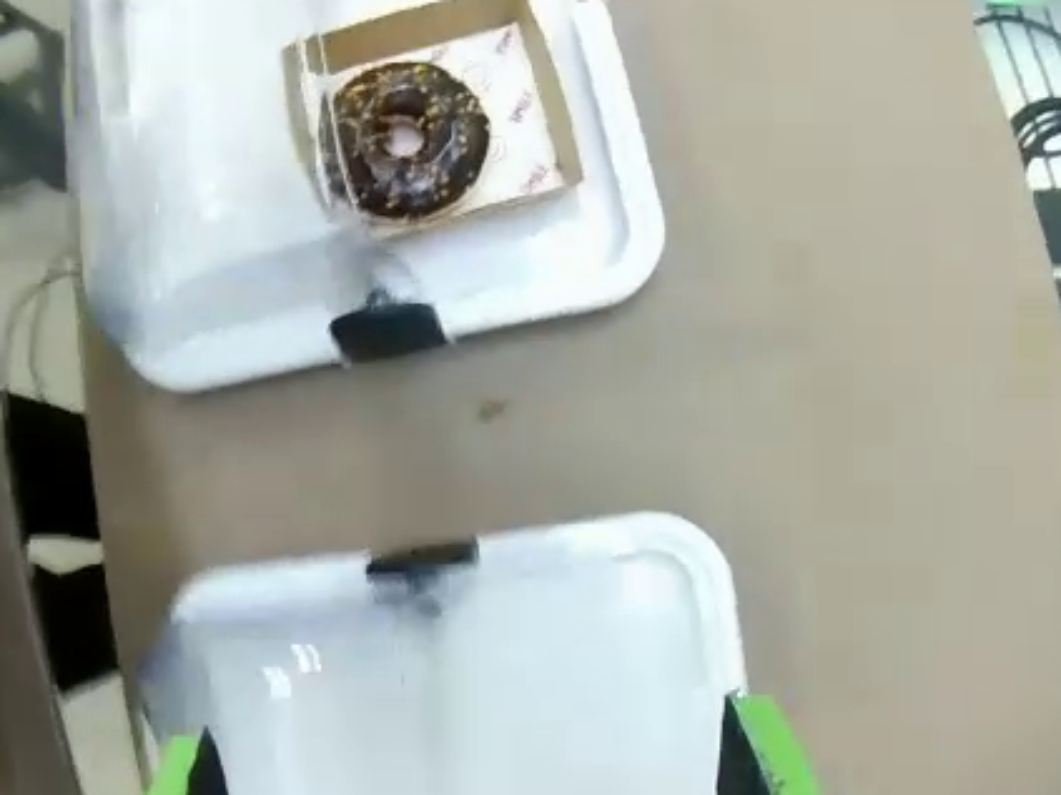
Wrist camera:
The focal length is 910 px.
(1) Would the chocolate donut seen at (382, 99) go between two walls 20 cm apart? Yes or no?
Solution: Yes.
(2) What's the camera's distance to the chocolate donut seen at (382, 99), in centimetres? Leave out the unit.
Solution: 47.0
